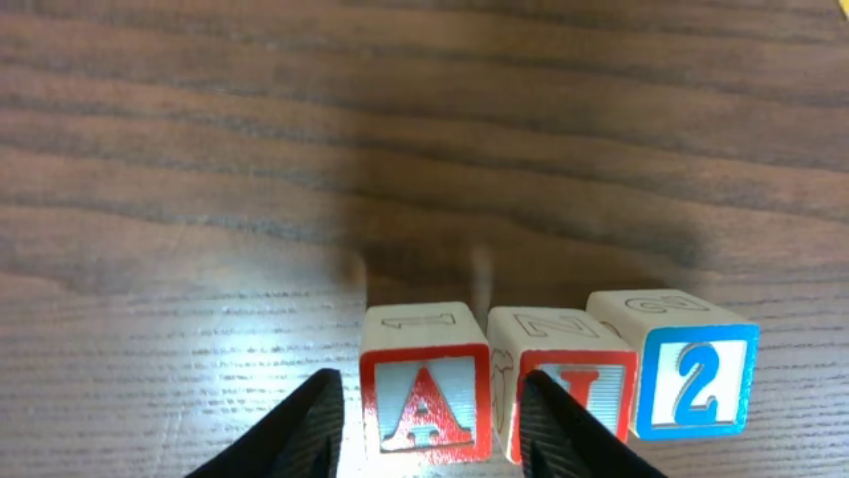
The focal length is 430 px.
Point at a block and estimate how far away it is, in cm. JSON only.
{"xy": [426, 347], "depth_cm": 8.8}
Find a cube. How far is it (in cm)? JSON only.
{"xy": [555, 340], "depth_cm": 10.2}
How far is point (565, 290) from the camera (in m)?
0.13
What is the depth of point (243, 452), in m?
0.06
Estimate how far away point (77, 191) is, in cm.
11.1
